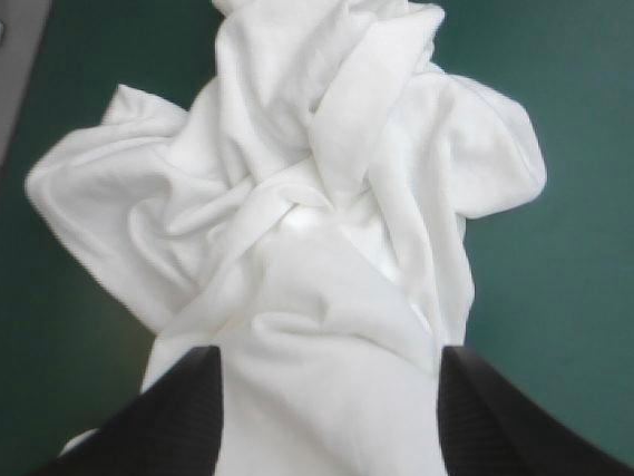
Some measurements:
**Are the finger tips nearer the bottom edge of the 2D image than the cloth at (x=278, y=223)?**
Yes.

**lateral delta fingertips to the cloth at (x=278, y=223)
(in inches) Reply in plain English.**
The TCP must translate sideways to align with the cloth at (x=278, y=223), by 0.8 inches to the left.

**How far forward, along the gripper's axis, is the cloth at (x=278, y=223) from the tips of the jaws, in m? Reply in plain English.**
Measured along the approach axis, the fingertips are short of the cloth at (x=278, y=223) by 0.113 metres.

